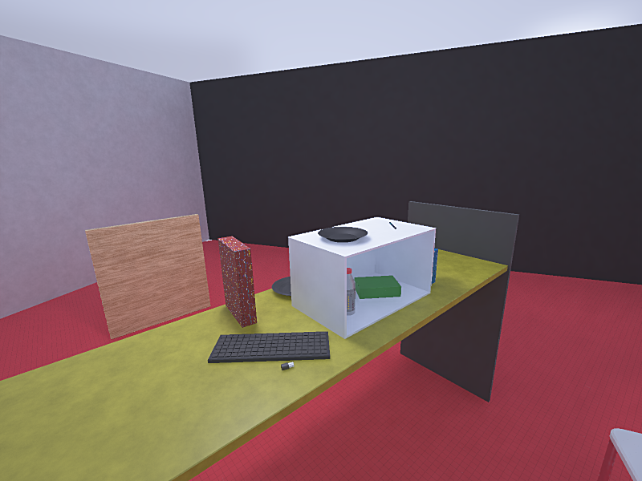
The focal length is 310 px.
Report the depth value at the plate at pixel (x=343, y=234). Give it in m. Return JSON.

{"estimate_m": 1.170}

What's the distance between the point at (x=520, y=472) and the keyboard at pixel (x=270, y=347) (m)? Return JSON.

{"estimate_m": 1.400}

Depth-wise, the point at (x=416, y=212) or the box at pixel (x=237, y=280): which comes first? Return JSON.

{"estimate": "box at pixel (x=237, y=280)"}

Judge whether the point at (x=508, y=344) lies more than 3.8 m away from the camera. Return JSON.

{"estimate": false}

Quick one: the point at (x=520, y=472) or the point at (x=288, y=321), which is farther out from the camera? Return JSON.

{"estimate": "point at (x=520, y=472)"}

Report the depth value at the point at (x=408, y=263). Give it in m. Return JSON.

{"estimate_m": 1.373}

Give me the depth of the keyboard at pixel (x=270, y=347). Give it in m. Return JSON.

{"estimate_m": 0.959}

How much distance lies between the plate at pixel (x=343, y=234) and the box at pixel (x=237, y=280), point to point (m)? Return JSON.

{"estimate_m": 0.413}

